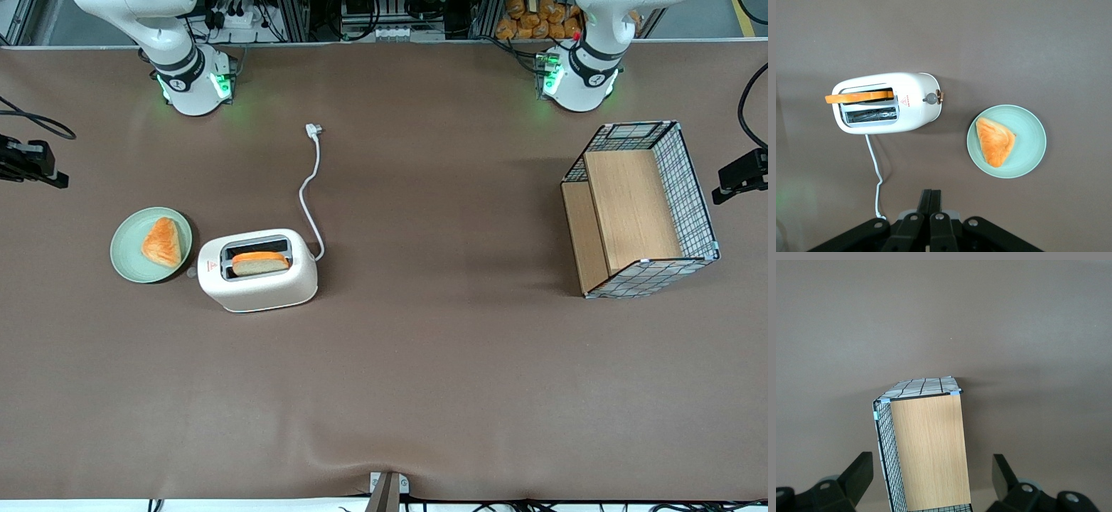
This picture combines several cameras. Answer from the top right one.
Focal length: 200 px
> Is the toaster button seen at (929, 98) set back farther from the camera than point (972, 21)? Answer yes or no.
no
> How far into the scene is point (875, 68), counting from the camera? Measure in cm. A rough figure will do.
approx. 60 cm
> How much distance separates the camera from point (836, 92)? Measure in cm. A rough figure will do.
approx. 45 cm
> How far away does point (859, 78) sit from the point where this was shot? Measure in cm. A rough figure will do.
approx. 44 cm
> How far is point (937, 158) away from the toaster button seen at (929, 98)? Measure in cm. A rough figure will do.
approx. 24 cm
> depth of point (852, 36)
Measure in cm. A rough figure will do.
approx. 59 cm
